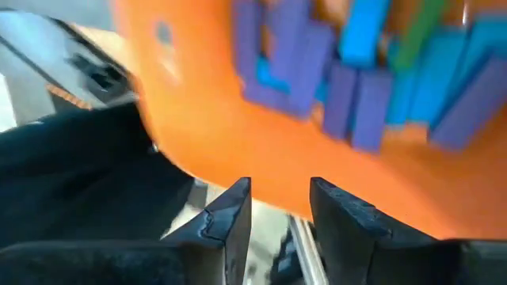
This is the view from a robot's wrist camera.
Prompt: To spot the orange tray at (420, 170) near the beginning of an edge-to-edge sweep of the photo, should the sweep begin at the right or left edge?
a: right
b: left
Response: a: right

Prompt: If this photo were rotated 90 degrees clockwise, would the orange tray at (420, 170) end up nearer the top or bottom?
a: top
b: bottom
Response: b: bottom

